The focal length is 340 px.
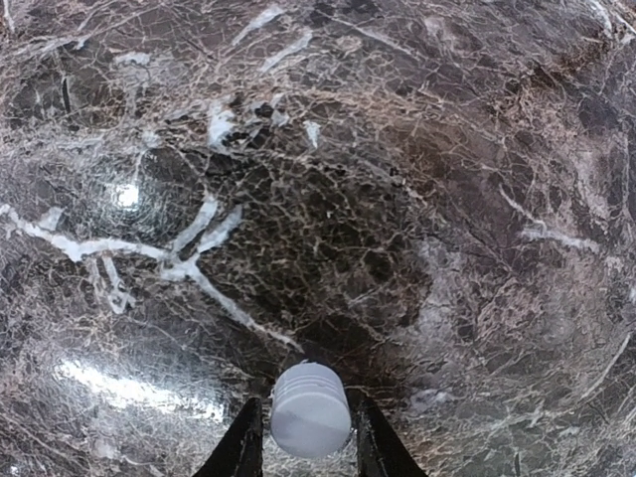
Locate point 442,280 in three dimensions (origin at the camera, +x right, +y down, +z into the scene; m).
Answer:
(0.045, 0.014, 0.108)

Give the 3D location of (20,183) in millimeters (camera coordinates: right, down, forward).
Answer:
(-117, -23, 103)

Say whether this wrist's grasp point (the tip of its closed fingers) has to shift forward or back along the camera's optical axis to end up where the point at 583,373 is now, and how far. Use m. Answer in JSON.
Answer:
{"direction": "forward", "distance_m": 0.017}

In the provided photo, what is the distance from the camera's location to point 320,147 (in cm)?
10.6

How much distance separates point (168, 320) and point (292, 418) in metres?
0.05

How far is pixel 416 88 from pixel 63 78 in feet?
0.45

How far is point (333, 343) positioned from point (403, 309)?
0.084 feet

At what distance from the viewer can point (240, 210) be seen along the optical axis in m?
0.11

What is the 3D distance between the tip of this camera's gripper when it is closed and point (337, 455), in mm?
33

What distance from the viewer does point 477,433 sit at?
110mm

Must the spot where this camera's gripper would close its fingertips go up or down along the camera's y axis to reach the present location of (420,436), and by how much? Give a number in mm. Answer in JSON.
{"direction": "down", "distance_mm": 22}

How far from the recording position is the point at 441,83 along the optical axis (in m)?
0.11

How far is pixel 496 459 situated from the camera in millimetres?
110

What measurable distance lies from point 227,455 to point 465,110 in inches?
5.01

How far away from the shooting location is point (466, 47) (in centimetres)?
10.7

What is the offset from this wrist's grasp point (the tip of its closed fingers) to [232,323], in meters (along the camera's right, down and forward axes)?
(-0.025, -0.025, 0.013)

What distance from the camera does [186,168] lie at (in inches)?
4.14

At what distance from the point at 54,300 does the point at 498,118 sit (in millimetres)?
181

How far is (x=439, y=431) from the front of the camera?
0.11 m

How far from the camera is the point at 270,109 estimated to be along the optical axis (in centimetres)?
10.6

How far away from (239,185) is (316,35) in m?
0.06

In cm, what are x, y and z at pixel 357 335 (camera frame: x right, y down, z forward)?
(1.6, 3.1, 10.8)
